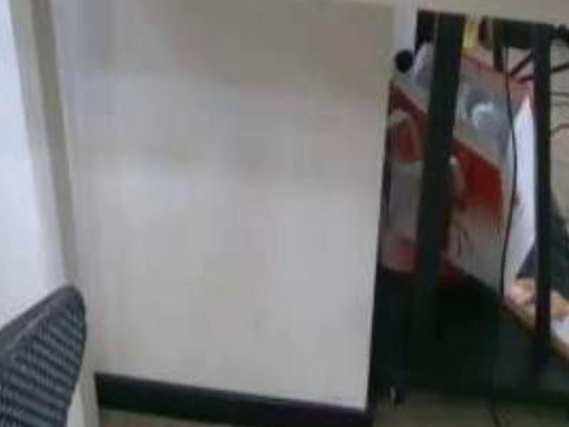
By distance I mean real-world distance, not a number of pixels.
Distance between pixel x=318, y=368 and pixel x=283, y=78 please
approx. 34.7 centimeters
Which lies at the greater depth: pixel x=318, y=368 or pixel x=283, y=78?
pixel x=318, y=368
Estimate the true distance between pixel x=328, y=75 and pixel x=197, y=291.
approx. 31.9 centimeters
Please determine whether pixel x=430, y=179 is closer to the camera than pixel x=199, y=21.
nope
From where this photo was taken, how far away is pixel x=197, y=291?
approx. 103.5 centimeters
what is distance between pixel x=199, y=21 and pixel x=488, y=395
approx. 62.6 centimeters
